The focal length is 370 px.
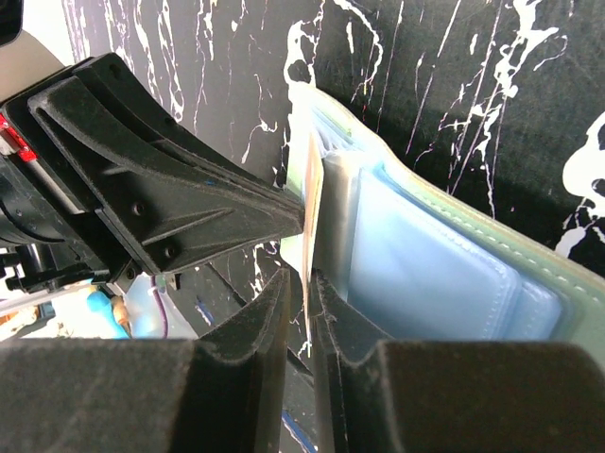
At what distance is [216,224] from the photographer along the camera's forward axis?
0.18 m

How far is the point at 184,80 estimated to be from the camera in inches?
10.82

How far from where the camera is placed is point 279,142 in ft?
0.67

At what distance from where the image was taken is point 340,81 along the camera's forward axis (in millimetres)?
156

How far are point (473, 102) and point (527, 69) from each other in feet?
0.06

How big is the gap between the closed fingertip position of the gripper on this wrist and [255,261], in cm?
12.2

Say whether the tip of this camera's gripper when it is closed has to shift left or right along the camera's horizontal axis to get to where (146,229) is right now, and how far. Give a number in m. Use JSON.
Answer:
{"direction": "left", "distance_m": 0.075}

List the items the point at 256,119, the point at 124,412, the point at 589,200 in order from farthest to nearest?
the point at 256,119 > the point at 589,200 > the point at 124,412

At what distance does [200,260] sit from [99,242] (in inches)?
1.91

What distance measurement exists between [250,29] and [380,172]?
4.67 inches

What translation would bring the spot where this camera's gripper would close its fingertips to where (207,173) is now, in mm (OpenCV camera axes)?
(-43, -46, 24)

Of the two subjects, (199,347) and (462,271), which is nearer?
(199,347)

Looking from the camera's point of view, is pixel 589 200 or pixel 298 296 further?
pixel 298 296

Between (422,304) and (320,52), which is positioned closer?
(422,304)

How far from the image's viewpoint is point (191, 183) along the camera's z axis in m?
0.17

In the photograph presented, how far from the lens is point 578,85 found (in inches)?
3.70

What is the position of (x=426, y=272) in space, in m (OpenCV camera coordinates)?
(0.042, 0.014, 0.125)

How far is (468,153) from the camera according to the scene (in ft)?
0.40

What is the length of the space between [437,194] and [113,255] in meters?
0.15

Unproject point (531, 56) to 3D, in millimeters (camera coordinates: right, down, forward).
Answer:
(63, -48, 100)

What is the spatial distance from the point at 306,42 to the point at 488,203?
0.11 meters

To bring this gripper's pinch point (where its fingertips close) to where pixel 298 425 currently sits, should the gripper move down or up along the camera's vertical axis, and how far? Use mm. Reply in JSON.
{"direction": "down", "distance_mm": 136}

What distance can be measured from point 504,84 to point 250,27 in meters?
0.14

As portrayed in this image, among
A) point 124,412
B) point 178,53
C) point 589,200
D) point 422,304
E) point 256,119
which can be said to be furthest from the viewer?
point 178,53

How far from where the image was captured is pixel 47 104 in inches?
5.35

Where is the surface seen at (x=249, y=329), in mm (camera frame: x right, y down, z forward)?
(-12, 23, 86)

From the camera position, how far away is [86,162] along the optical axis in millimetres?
154
